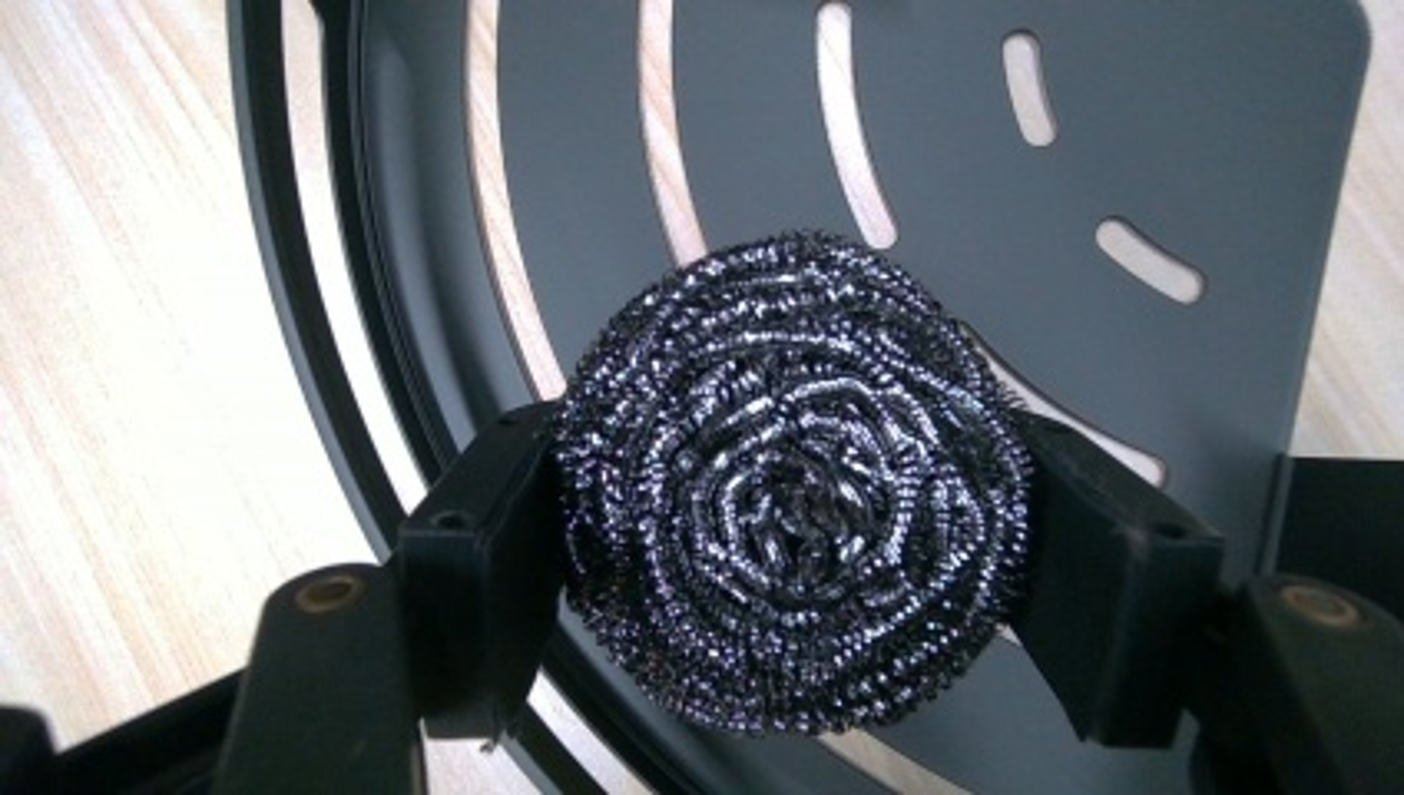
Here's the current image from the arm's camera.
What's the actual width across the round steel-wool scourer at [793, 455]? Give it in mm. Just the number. 48
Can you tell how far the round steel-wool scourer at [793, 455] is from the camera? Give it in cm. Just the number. 6.8
